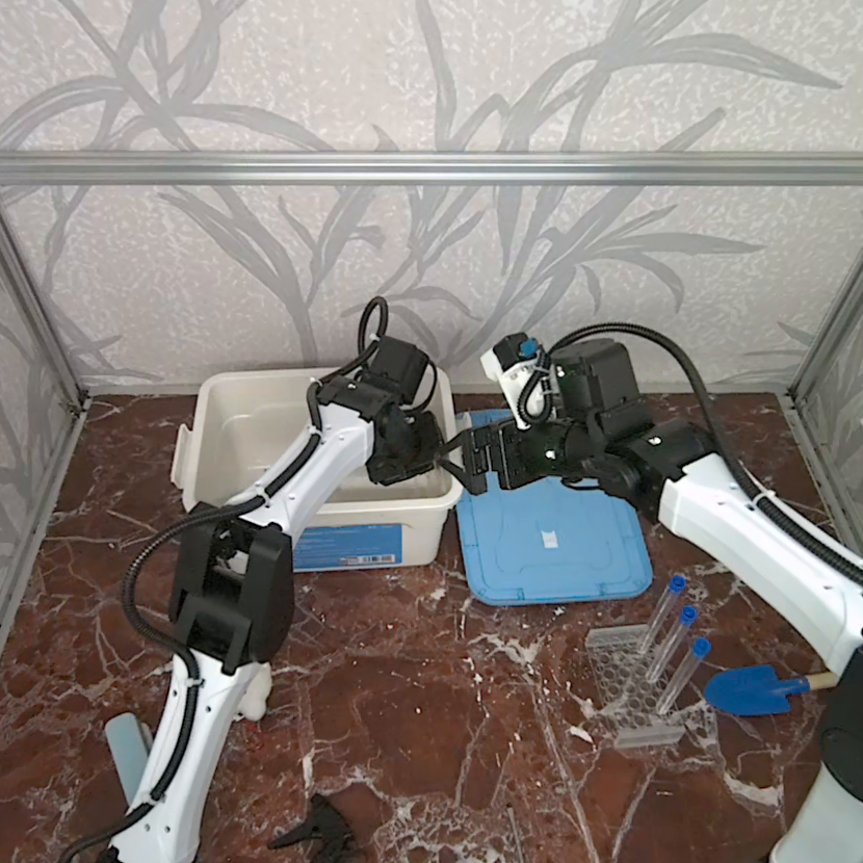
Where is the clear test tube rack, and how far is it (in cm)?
(624, 696), 91.6 cm
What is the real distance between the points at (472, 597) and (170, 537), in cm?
50.4
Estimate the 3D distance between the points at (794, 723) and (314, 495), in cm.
63.7
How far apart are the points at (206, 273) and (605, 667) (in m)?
0.76
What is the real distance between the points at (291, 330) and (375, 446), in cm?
46.3
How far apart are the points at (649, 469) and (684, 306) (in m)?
0.65
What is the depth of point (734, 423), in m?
1.20
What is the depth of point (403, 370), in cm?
85.9
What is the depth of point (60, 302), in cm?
114.3
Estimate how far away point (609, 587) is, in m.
1.00
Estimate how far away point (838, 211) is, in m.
1.04
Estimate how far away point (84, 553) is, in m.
1.04
